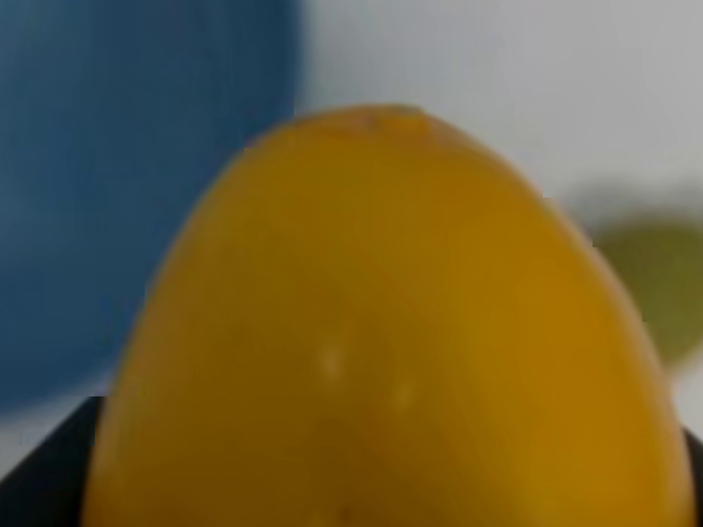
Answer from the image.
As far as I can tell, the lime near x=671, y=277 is 28.0 cm from the camera.
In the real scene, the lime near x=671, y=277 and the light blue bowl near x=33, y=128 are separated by 21.1 cm, point to point.
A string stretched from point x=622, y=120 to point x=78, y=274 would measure 18.7 cm.
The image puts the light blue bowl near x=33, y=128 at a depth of 31.5 cm.
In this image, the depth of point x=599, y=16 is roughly 31.6 cm.
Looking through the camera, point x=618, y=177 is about 31.1 cm away.
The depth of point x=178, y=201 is 30.6 cm.
